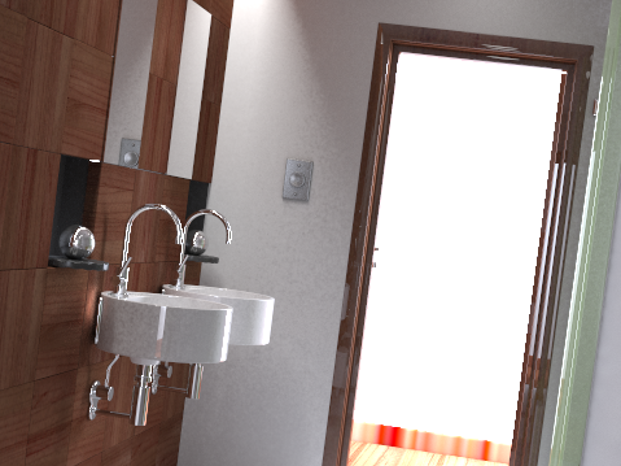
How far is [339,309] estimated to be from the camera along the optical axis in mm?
2157

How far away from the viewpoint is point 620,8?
6.79 feet

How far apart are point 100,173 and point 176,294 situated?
28 cm

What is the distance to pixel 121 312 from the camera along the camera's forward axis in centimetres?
223

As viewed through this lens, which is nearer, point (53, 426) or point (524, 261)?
point (524, 261)

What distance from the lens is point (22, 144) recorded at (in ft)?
7.45

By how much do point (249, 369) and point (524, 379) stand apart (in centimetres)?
52

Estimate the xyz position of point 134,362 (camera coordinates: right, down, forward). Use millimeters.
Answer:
(-338, 250, 2229)

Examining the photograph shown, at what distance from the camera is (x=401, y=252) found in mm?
2138

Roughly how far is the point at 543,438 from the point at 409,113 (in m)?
0.65

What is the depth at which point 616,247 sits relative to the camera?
2.09 m

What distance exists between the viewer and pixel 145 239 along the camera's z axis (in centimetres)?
223

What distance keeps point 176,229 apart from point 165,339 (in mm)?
212

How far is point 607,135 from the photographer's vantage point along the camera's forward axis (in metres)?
2.07

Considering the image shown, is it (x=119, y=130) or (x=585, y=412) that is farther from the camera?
(x=119, y=130)

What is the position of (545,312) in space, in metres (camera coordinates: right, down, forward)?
(0.43, 0.15, 2.09)

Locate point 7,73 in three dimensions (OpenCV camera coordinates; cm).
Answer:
(-59, -31, 228)

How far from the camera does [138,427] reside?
2.23 meters

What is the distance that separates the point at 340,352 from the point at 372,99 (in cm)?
48

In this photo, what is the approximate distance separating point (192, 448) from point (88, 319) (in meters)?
0.32

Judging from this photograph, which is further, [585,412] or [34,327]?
[34,327]
